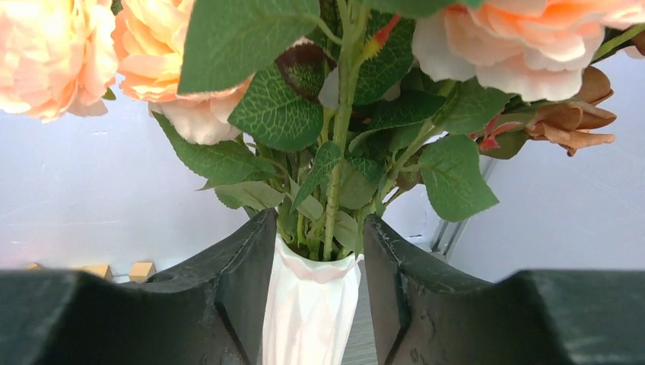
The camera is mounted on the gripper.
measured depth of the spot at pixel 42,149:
14.2 inches.
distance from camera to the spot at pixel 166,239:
18.4 inches.
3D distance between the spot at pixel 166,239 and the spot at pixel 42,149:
7.1 inches.
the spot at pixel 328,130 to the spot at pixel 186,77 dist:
2.7 inches.
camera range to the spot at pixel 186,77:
3.2 inches.
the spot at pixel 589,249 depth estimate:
14.1 inches.
